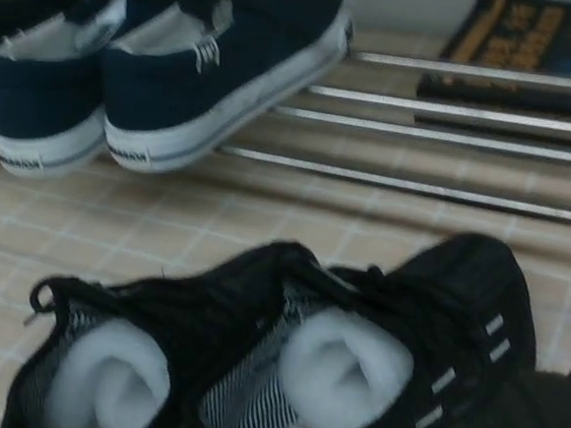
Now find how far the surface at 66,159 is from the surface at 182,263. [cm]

11 cm

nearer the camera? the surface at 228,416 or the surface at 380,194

the surface at 228,416

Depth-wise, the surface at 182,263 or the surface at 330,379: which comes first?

the surface at 330,379

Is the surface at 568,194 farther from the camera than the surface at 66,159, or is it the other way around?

the surface at 568,194

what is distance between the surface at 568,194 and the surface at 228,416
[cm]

35 cm

